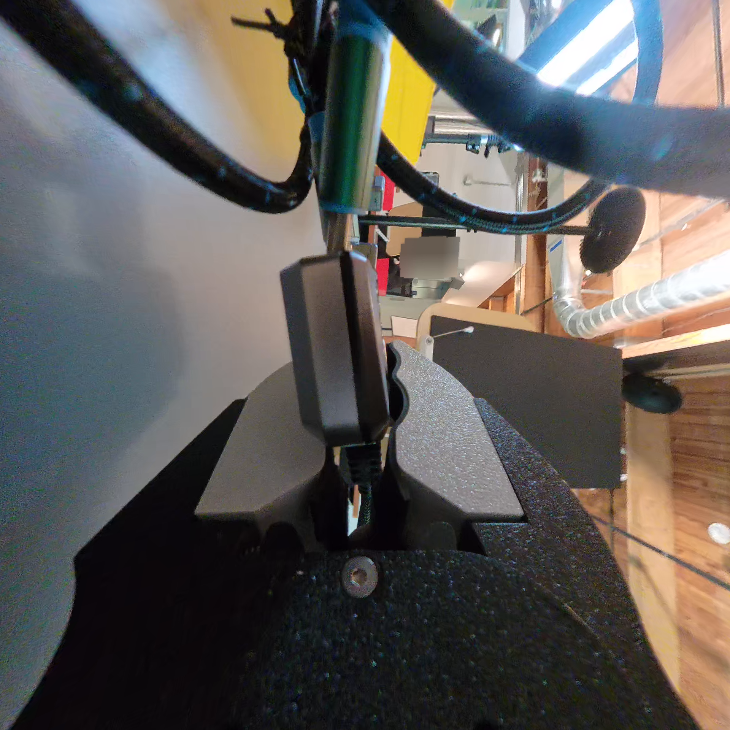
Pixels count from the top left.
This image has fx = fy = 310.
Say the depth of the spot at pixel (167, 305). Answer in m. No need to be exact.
Its depth is about 0.1 metres.

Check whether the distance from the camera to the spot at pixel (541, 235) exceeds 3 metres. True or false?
true

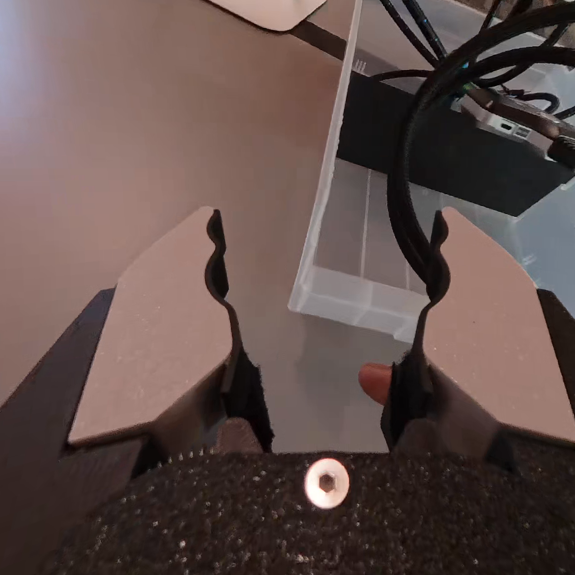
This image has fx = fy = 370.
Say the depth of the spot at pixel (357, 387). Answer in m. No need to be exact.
Its depth is about 0.2 metres.

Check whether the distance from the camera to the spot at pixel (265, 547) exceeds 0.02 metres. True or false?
true

